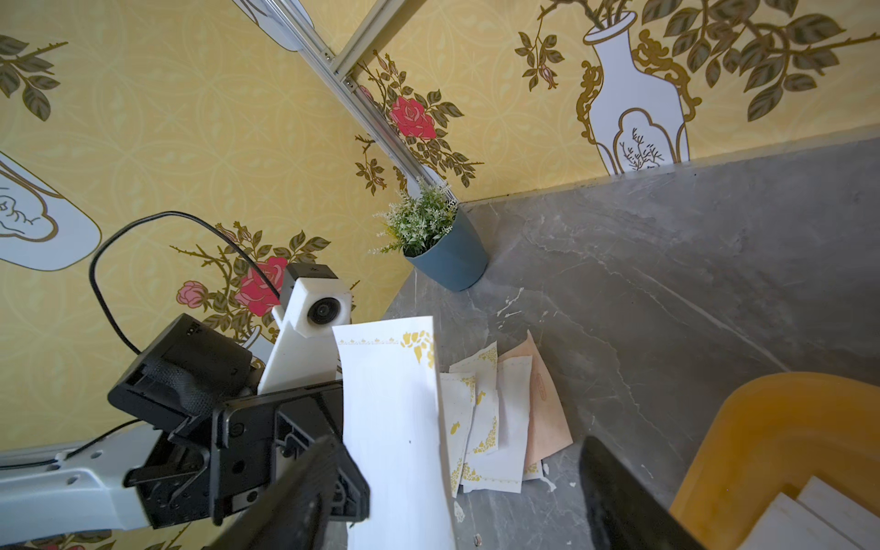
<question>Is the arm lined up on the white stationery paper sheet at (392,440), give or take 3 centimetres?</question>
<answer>Nope.</answer>
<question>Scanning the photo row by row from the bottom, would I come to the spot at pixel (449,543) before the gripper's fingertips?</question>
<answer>Yep.</answer>
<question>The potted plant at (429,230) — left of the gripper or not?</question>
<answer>Yep.</answer>
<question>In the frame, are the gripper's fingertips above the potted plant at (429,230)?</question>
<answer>Nope.</answer>
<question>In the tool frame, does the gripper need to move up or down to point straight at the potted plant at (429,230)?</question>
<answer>Down.</answer>
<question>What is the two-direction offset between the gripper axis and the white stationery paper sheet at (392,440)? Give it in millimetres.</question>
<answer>29 millimetres to the left / 45 millimetres down.</answer>
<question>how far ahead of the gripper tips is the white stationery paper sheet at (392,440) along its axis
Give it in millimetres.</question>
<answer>38 millimetres.</answer>
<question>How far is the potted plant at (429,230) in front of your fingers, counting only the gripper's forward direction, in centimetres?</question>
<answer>43.3 centimetres.</answer>
